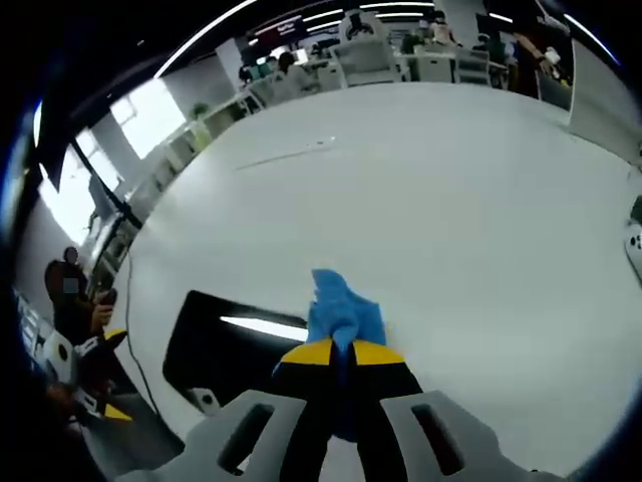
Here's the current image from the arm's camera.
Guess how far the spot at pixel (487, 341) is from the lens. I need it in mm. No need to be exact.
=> around 147 mm
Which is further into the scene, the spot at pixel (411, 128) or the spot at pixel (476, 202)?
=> the spot at pixel (411, 128)
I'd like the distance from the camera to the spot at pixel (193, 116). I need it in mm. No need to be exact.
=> around 2949 mm
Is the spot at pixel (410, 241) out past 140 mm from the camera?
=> yes
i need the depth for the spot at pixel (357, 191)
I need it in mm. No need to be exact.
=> around 312 mm
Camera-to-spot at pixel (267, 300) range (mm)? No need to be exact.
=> around 243 mm
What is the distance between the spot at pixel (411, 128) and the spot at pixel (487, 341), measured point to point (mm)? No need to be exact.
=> around 437 mm
